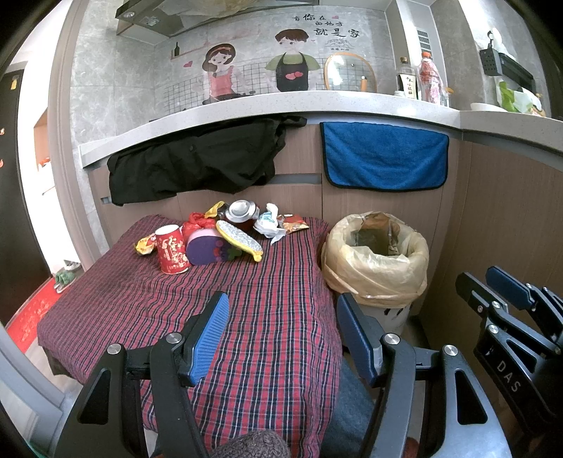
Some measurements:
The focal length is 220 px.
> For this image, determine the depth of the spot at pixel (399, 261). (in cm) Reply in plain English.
I'd estimate 35.6 cm.
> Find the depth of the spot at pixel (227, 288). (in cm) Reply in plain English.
Depth: 34.6 cm.
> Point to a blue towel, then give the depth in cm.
(384, 159), 47.1 cm
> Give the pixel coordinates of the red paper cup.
(171, 254)
